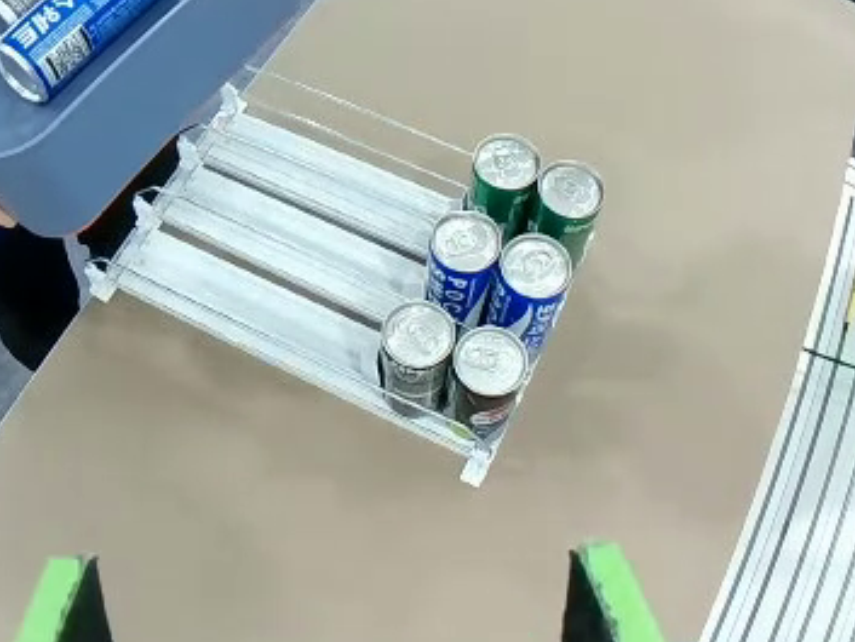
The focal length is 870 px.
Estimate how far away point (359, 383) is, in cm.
71.2
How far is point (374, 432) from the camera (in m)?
0.702
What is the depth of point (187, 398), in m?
0.720
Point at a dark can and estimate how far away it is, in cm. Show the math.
Location: (488, 359)
Opposite edges: (454, 367), (516, 395)
Size in the image = √((516 − 454)² + (395 − 367)²) = 68 px
Actual size ≈ 4.7 cm
Depth = focal length × actual size / size in the image = 870 × 4.7 / 68 = 60.1 cm
